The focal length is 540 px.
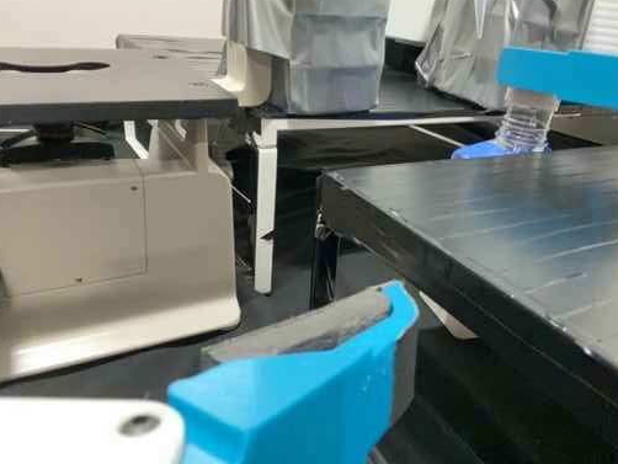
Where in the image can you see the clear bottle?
(522, 122)

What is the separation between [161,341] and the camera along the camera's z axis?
15.59 inches

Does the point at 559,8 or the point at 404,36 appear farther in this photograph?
the point at 404,36

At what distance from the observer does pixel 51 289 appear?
0.360 metres

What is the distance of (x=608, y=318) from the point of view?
0.597 ft

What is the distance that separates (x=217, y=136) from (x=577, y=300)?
12.13 inches

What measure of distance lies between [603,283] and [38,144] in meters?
0.341

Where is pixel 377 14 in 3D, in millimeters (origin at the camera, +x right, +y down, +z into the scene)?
(52, -166, 406)

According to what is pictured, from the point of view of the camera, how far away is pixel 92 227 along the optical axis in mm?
359

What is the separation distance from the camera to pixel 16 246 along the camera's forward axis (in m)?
0.343

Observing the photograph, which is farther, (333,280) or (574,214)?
(333,280)

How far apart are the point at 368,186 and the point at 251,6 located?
17.2 centimetres

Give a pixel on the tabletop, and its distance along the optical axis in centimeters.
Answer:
[533,240], 23.8 centimeters

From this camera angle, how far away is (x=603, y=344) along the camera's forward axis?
0.552 feet

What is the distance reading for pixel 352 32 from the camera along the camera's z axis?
0.403 metres

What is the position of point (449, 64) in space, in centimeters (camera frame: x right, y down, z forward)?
(13.9, -16.6, 52.7)

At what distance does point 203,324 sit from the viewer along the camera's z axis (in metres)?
0.411

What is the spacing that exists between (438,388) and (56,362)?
10.06 inches
